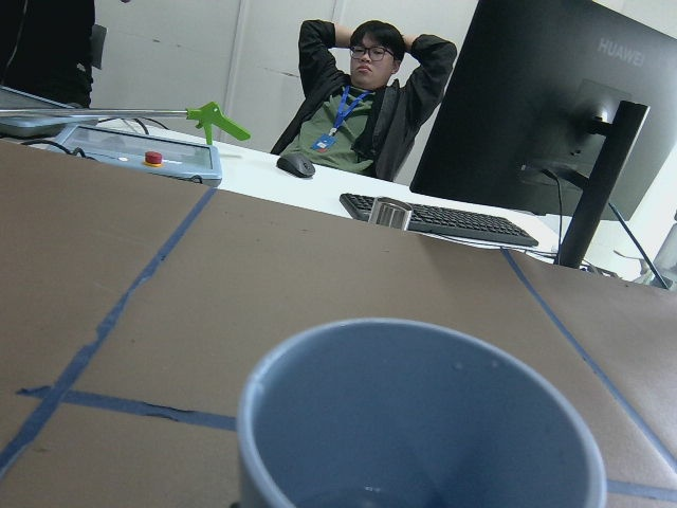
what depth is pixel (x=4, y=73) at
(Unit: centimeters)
around 143.2 cm
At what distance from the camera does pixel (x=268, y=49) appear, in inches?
around 92.9 in
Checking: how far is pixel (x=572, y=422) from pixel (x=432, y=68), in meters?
around 1.612 m
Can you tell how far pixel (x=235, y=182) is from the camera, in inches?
around 40.0 in
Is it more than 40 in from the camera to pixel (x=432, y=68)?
yes
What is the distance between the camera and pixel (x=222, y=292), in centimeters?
around 40.3 cm
